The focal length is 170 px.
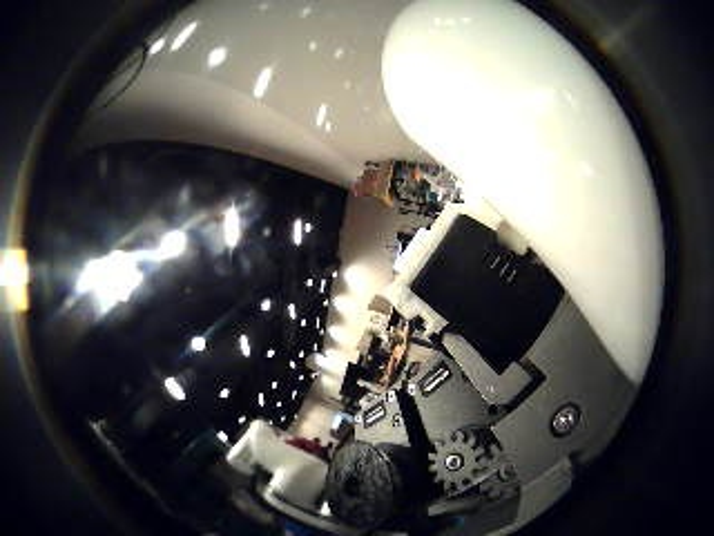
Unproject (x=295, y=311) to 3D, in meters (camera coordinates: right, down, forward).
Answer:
(-1.944, 1.516, 5.259)

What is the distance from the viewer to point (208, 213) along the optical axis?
228.1 centimetres

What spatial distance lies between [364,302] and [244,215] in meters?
4.827

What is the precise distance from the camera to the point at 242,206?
2.875 meters

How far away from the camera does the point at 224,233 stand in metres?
2.677

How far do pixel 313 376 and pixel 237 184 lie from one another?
7.671 m

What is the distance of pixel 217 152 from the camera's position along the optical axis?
6.696 feet

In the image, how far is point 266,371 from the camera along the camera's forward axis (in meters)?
4.481

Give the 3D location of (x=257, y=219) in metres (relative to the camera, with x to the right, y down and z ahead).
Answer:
(-2.127, -0.992, 3.312)

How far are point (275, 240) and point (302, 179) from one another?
1785mm

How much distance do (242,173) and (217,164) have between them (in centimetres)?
54.9

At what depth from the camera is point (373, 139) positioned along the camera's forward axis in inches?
54.18

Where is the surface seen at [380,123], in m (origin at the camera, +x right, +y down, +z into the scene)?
(0.201, -1.121, 1.079)

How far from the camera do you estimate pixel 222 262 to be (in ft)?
9.092

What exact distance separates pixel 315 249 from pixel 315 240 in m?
0.302

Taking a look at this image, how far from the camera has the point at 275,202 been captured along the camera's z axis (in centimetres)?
360.9

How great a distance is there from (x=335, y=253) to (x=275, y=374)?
16.537 ft

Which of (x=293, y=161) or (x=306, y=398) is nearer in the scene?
(x=293, y=161)

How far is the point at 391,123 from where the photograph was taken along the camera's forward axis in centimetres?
104.0

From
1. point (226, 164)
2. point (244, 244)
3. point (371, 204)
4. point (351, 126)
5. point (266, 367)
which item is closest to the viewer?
point (351, 126)

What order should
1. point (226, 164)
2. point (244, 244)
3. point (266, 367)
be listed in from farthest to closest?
point (266, 367) → point (244, 244) → point (226, 164)

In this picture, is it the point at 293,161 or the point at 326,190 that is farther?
the point at 326,190

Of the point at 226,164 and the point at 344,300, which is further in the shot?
the point at 344,300
